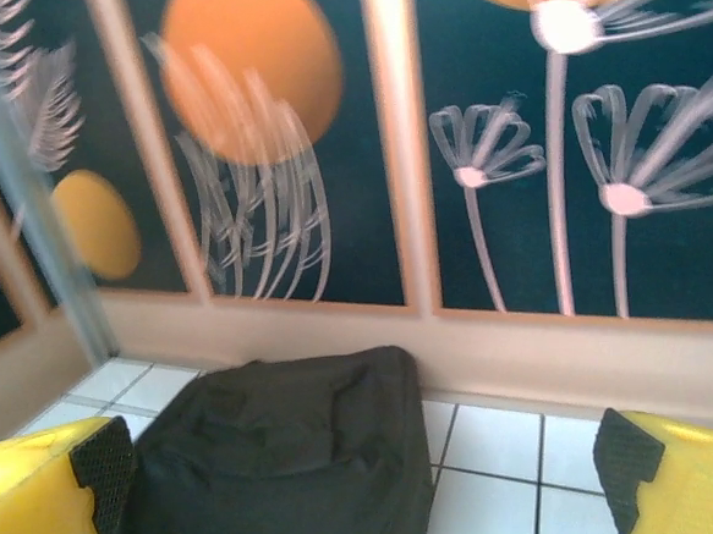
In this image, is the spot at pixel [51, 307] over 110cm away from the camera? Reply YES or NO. NO
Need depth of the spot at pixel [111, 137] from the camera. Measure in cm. Depth: 66.3cm.
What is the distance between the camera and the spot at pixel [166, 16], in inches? I'd estimate 21.7in.
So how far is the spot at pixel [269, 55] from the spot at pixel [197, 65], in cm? I get 10.0cm.
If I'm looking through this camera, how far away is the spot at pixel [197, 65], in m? Close to 0.567m.
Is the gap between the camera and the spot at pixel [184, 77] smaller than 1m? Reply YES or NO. YES
